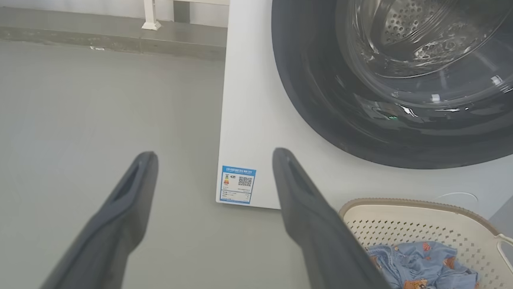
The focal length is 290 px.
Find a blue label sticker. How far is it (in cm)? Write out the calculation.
Location: (238, 177)
Edge pixels: (221, 183), (253, 187)
Size in pixels = √((253 - 221)² + (187 - 183)²) = 32 px
True size ≈ 6.1 cm
Depth = focal length × true size / size in pixels = 290 × 6.1 / 32 = 55.3 cm
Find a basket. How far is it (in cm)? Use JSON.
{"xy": [387, 221], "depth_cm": 51.4}
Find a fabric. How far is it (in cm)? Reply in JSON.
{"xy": [434, 283], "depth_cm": 45.9}
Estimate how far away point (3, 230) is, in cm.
52.9
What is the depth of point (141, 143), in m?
0.751
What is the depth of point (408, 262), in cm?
48.4
